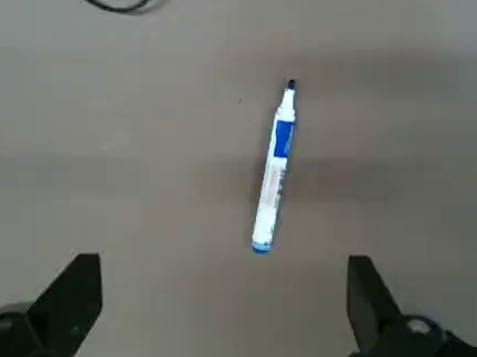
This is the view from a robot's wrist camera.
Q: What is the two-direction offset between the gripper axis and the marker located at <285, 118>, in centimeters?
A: It's 3.2 centimeters right and 3.4 centimeters up in the gripper's frame.
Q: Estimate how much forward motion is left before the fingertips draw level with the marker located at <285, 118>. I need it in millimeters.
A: 166 millimeters more.
